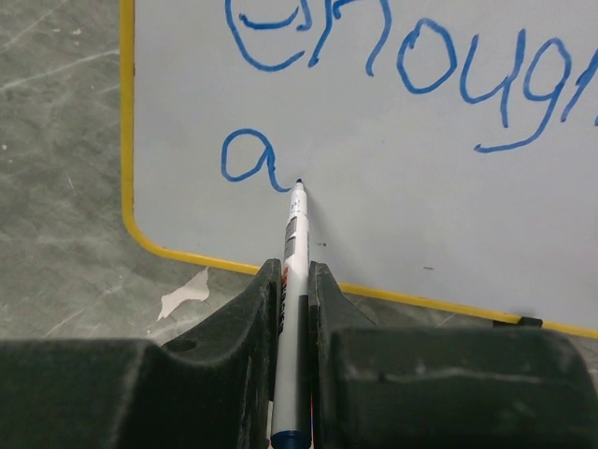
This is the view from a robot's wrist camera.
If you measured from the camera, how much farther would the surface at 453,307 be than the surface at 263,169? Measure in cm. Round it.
4 centimetres.

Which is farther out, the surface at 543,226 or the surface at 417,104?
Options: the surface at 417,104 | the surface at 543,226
the surface at 543,226

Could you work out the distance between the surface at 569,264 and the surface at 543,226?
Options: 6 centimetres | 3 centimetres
3 centimetres

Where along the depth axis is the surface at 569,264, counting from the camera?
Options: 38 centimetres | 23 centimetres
23 centimetres

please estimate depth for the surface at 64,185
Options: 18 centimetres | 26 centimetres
26 centimetres

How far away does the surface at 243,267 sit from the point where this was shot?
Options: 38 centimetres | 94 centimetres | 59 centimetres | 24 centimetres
24 centimetres

